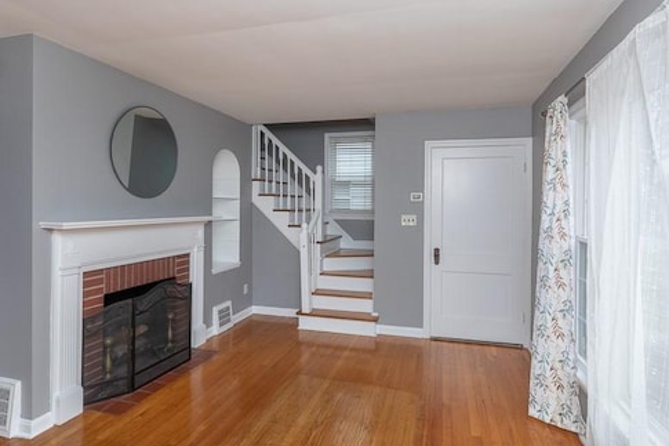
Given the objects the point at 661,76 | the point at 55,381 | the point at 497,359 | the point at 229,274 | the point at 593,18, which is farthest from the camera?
the point at 229,274

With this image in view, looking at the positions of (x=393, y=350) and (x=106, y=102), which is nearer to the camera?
(x=106, y=102)

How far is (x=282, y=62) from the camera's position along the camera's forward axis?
8.96ft

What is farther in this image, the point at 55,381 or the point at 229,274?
the point at 229,274

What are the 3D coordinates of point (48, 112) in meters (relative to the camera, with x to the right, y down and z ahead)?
(-1.82, -0.71, 2.43)

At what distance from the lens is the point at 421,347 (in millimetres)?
4077

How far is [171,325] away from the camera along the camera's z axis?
11.5 ft

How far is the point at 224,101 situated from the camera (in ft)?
12.7

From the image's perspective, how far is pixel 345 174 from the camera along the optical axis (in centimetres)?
577

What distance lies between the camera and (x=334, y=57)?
2620 millimetres

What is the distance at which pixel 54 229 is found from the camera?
2.45m

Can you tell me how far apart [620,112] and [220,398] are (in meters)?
3.01

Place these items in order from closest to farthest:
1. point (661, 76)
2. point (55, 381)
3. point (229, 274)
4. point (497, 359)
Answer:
point (661, 76), point (55, 381), point (497, 359), point (229, 274)

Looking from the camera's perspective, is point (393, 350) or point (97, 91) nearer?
point (97, 91)

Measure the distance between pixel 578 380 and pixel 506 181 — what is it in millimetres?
2034

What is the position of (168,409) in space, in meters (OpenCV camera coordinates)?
(-1.14, 1.27, 2.80)

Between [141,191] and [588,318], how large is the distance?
126 inches

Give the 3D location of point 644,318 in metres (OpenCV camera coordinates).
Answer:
(1.18, 0.36, 1.53)

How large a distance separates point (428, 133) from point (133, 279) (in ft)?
10.4

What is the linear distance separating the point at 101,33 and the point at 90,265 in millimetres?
1520

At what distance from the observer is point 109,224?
8.92 ft

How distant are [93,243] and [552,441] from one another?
10.6ft

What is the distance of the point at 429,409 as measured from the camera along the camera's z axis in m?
2.85
